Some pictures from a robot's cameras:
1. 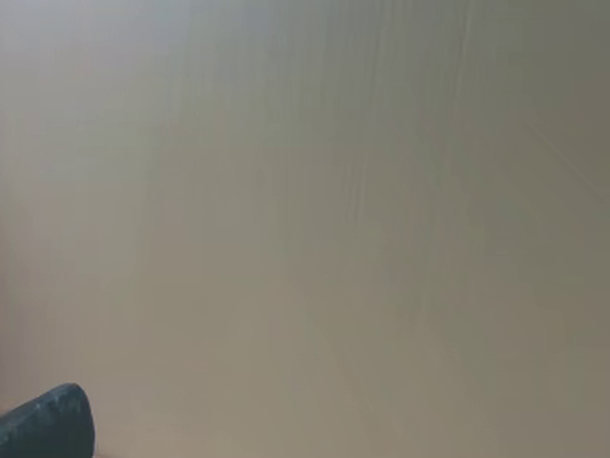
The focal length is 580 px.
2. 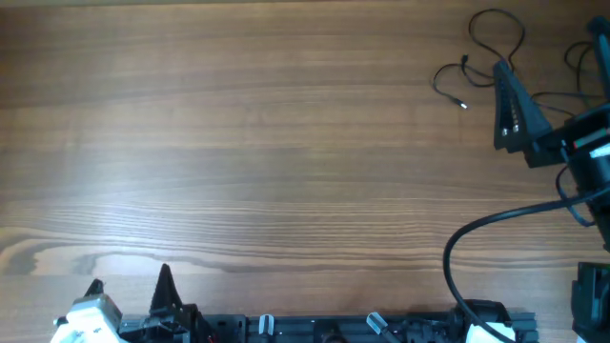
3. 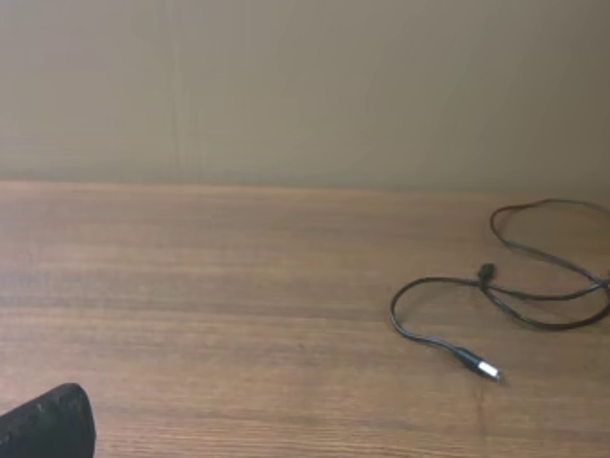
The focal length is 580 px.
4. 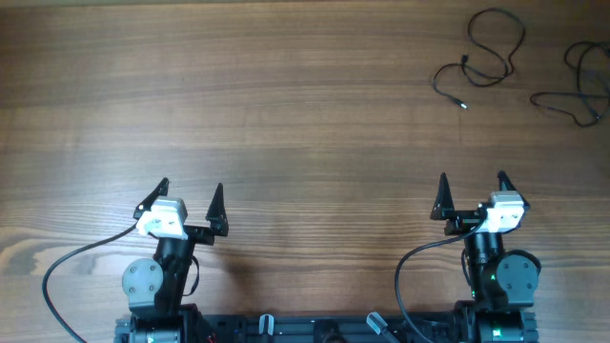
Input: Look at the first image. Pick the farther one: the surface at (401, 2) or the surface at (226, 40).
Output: surface at (226, 40)
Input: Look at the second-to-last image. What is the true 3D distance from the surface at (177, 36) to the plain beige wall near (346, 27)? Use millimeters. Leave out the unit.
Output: 169
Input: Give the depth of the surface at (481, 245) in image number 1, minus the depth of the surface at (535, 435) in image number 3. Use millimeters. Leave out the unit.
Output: 281
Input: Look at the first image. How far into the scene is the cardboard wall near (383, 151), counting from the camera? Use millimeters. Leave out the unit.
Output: 638
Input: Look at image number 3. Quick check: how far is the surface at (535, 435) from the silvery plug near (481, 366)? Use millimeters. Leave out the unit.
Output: 57
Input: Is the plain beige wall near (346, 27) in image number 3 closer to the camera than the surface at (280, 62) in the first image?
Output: Yep.
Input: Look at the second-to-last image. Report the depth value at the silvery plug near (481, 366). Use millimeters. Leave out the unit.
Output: 366
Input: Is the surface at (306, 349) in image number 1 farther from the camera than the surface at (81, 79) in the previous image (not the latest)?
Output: Yep.
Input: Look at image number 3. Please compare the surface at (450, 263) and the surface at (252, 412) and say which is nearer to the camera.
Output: surface at (252, 412)
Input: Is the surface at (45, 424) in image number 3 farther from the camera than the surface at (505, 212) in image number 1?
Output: Nope.
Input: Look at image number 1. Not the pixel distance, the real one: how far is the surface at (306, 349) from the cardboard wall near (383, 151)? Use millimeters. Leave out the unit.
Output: 269
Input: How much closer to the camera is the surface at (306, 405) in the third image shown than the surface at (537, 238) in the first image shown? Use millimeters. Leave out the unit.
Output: 216
